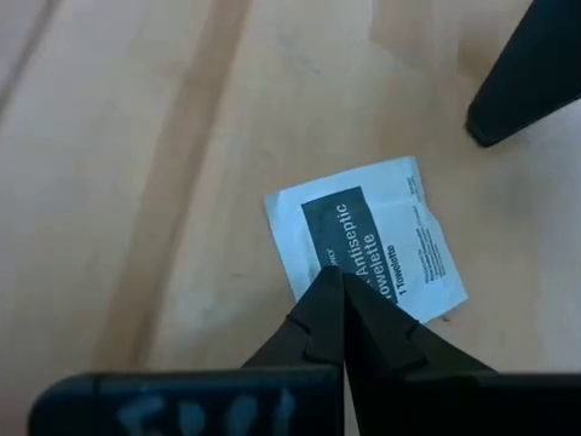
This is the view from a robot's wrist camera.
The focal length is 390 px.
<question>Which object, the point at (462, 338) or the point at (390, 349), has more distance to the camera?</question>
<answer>The point at (462, 338).</answer>
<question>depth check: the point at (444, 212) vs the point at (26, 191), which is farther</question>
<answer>The point at (444, 212).</answer>
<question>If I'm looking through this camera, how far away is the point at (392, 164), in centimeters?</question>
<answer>12.9cm.</answer>
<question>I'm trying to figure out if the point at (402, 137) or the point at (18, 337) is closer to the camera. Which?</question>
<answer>The point at (18, 337).</answer>
